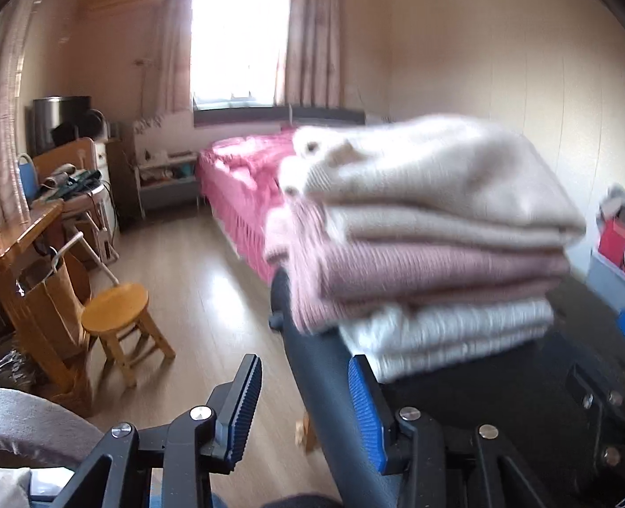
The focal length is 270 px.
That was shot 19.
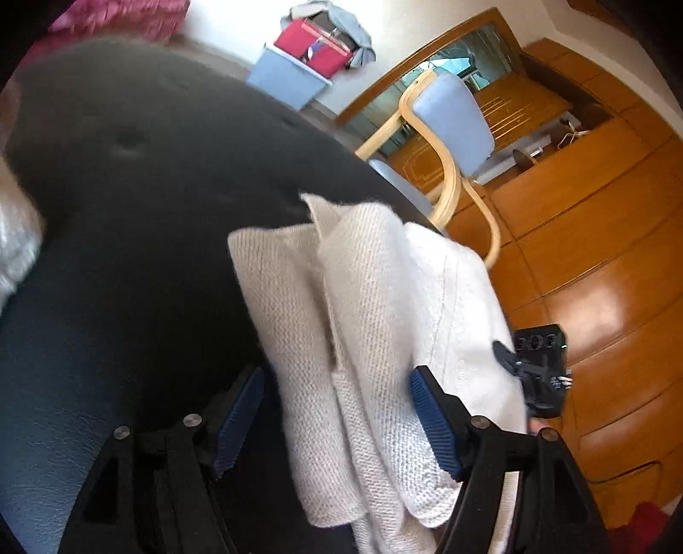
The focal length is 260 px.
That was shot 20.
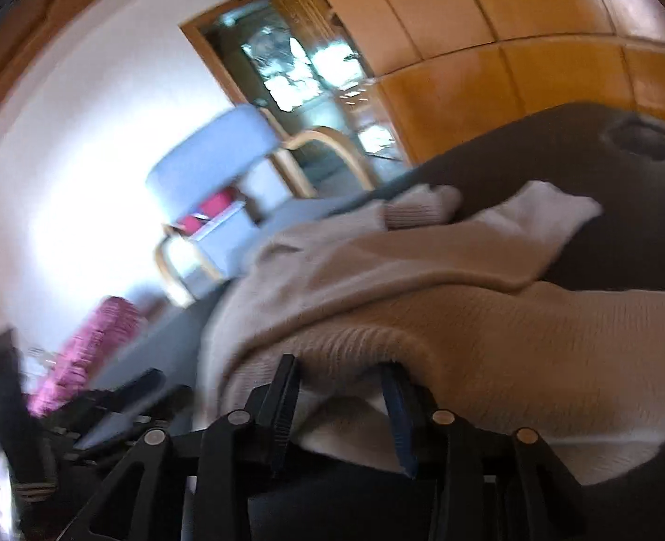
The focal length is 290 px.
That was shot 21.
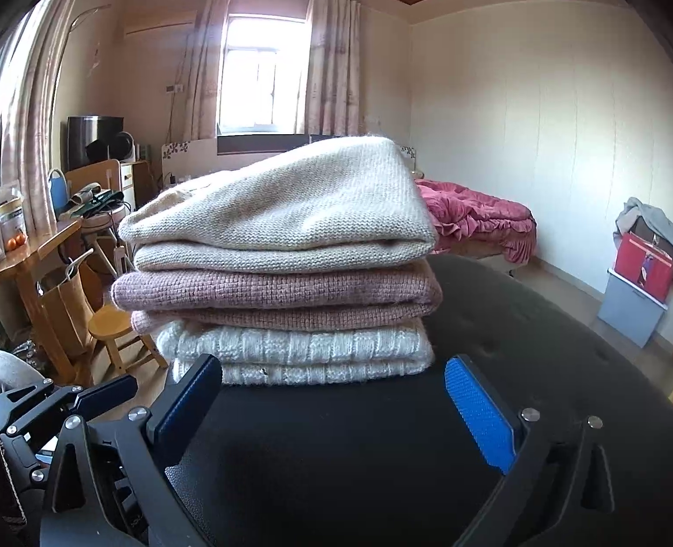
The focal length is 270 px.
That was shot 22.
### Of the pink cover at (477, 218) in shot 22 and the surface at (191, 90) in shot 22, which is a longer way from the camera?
The surface at (191, 90) in shot 22

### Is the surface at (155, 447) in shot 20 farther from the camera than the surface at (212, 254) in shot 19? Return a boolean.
False

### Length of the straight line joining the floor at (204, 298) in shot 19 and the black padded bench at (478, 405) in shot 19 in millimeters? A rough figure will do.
1010mm

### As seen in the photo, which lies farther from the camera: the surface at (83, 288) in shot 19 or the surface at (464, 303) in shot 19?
The surface at (83, 288) in shot 19

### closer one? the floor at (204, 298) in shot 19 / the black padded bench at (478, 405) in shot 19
The black padded bench

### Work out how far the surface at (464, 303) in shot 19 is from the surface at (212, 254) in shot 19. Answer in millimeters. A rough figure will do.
1298mm

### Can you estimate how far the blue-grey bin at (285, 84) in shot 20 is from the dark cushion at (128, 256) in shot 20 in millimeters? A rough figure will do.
1984mm

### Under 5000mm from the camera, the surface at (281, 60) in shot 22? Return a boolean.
True

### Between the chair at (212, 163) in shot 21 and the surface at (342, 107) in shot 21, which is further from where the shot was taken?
The surface at (342, 107) in shot 21

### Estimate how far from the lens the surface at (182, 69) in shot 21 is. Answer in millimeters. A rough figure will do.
1799mm

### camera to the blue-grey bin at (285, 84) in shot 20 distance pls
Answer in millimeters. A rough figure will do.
1374mm

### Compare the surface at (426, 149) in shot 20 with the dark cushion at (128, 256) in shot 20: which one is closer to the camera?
The dark cushion at (128, 256) in shot 20

